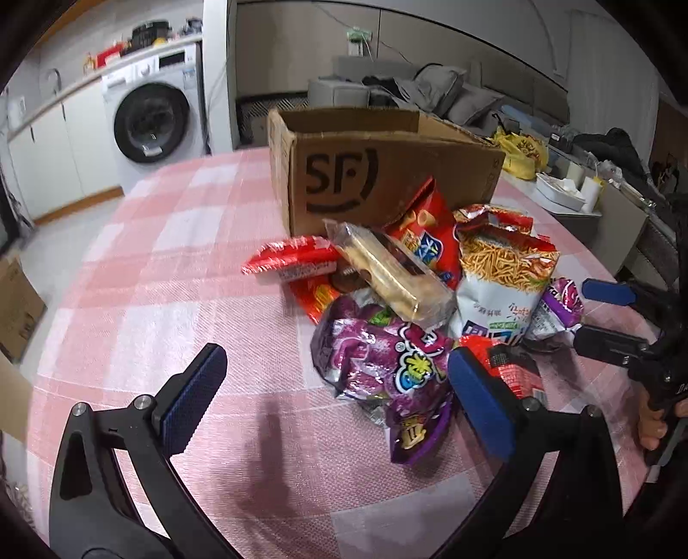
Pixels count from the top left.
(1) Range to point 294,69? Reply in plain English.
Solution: Its depth is about 2.014 meters.
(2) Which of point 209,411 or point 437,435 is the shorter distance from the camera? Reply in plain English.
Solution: The closer one is point 437,435.
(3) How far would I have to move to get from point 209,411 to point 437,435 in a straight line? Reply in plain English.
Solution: approx 0.136 meters
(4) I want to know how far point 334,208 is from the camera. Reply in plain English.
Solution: Close to 0.221 meters.
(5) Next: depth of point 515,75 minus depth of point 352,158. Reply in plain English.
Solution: 1.979 meters behind.
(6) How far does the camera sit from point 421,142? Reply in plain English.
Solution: Looks like 0.200 meters.
